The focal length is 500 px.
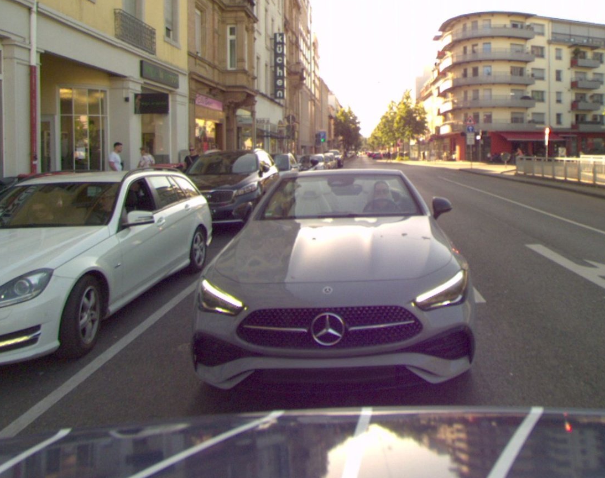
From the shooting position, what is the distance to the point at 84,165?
1624 cm

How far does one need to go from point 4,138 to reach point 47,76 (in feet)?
14.5

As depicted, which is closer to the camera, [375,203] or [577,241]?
[375,203]

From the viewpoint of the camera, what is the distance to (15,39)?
1001cm

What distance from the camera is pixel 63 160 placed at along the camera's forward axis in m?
16.2

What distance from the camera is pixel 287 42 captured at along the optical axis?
4292 cm

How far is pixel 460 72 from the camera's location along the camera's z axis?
2327 inches

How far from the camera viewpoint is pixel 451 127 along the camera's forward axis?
6000 centimetres

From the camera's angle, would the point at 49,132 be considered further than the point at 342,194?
Yes

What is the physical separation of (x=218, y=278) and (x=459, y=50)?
63546 millimetres

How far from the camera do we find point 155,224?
5.92 metres

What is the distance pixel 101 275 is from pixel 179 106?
14840 mm

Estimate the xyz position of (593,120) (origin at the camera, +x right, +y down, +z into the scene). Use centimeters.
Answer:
(3776, -1503, 5930)

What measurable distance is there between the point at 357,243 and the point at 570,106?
6767cm

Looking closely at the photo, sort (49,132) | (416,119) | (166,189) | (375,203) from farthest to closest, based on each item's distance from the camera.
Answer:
1. (416,119)
2. (49,132)
3. (166,189)
4. (375,203)

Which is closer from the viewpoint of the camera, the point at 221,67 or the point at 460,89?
the point at 221,67

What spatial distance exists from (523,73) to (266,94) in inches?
1573

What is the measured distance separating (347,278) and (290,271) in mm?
396

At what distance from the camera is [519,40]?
55673mm

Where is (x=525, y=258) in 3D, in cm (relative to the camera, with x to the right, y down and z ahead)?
(337, 30, 732)

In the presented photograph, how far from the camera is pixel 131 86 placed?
1472cm

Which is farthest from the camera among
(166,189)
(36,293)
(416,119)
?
(416,119)

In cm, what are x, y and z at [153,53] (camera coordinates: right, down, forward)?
(-457, -582, 1575)
